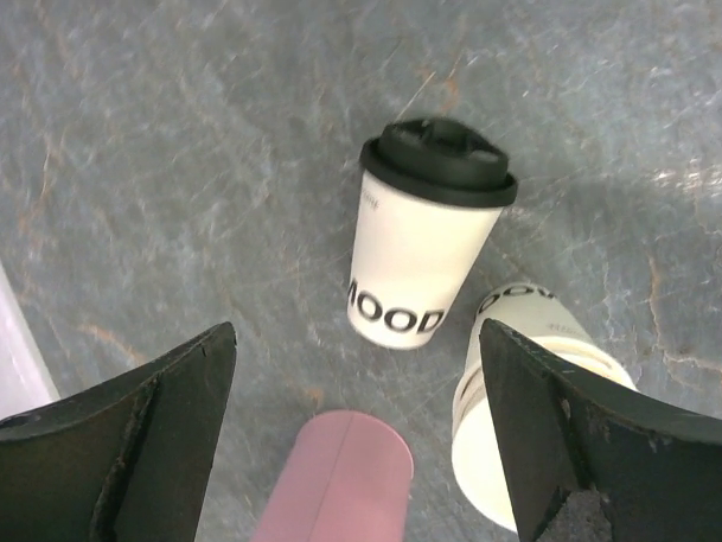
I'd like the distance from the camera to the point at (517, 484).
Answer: around 11.3 cm
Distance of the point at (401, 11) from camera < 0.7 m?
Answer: yes
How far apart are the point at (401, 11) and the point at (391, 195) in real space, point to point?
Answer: around 12.7 cm
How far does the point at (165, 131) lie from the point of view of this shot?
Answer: around 33.8 cm
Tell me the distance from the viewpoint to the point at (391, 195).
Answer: around 23.8 cm
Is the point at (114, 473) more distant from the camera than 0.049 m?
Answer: yes
